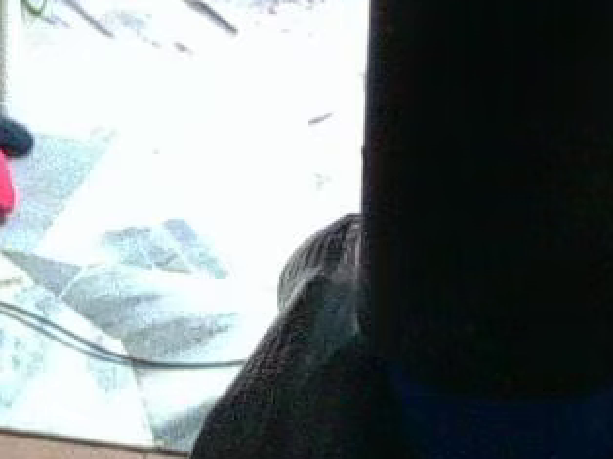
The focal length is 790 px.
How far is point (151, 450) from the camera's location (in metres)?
1.024

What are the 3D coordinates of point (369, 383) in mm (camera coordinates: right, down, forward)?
(5, 12, 60)

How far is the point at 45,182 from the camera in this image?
4.543 ft

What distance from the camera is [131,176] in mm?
1437

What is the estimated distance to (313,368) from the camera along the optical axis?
0.201 ft

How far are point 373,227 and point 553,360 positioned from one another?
0.016 metres

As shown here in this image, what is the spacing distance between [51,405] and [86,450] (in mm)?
81

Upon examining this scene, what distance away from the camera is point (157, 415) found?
1061 millimetres

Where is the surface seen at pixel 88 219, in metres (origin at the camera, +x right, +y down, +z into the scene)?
(-0.344, -0.018, 1.331)

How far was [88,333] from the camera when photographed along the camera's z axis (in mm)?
1151

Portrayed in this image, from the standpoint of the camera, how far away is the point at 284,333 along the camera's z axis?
67 millimetres

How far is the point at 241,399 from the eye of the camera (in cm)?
6.3

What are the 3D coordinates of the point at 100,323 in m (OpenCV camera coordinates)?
(-0.284, 0.130, 1.166)

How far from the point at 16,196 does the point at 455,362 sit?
53.89 inches

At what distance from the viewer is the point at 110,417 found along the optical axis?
105.0cm
